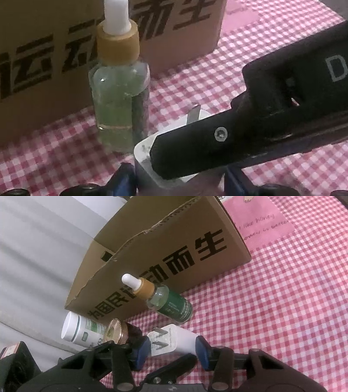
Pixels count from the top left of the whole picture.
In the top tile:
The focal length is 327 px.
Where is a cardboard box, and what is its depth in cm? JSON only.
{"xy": [50, 18], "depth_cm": 14.5}
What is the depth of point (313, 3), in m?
0.343
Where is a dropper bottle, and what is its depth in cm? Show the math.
Position in the image: (120, 92)
Edge pixels: (89, 70), (149, 74)
Size in the image = √((149 - 89)² + (74 - 70)²) = 60 px
True size ≈ 3.0 cm
Distance from the camera = focal length × true size / size in the image = 327 × 3.0 / 60 = 16.4 cm
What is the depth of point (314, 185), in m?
0.183
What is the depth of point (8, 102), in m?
0.160
